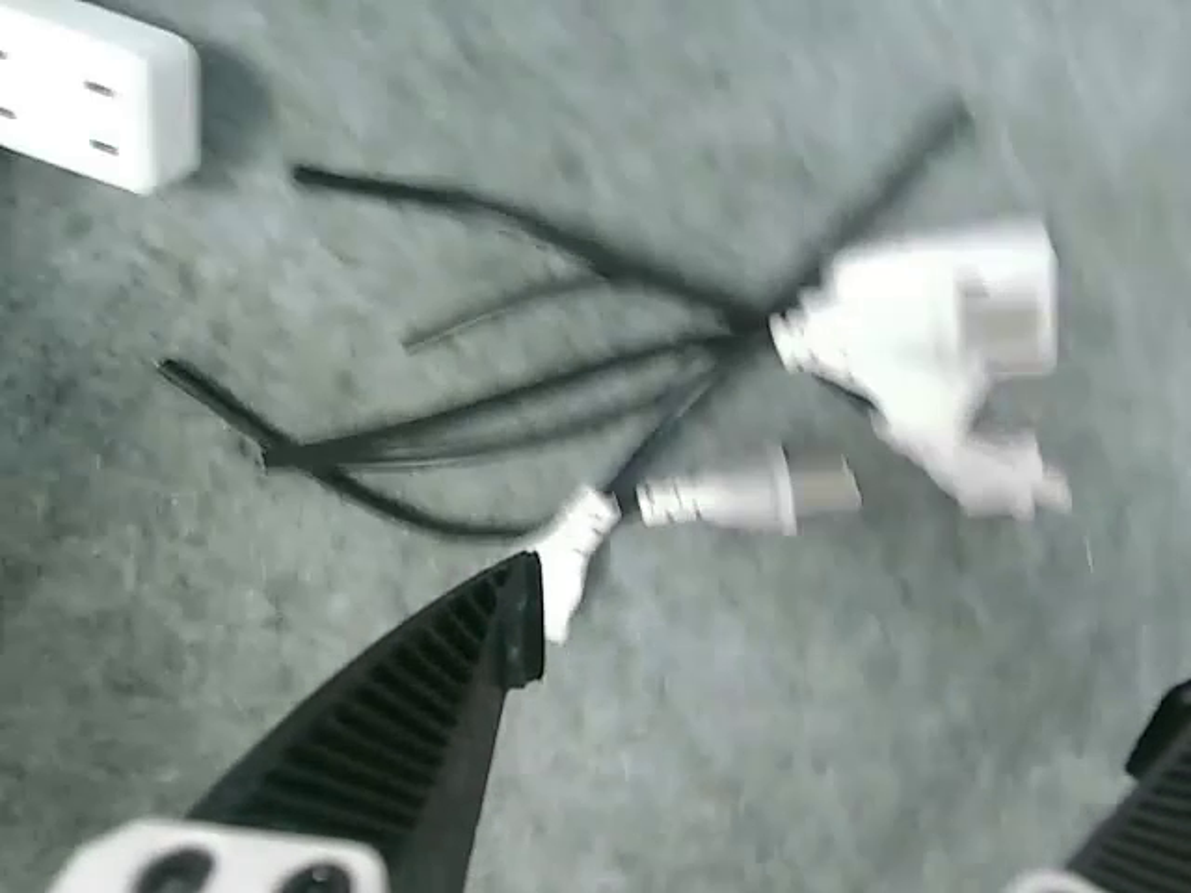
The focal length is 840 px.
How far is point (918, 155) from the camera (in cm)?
20.4
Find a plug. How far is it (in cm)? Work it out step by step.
Position in the image: (771, 492)
Edge pixels: (651, 481), (859, 495)
Span in the image = sqrt((859 - 651)^2 + (495 - 481)^2) = 208 px
Physical span: about 5.5 cm
Depth = focal length * physical span / span in the image = 840 * 5.5 / 208 = 22.2 cm
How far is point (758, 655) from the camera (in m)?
0.226
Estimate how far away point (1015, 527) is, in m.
0.226
